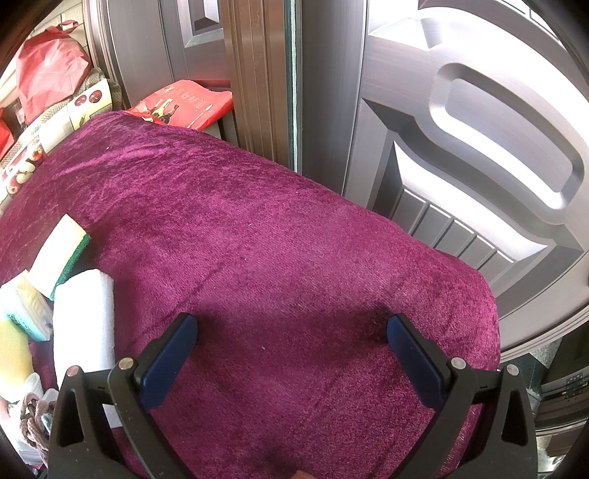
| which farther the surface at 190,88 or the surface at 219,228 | The surface at 190,88 |
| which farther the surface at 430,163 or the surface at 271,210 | The surface at 430,163 |
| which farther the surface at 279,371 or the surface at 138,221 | The surface at 138,221 |
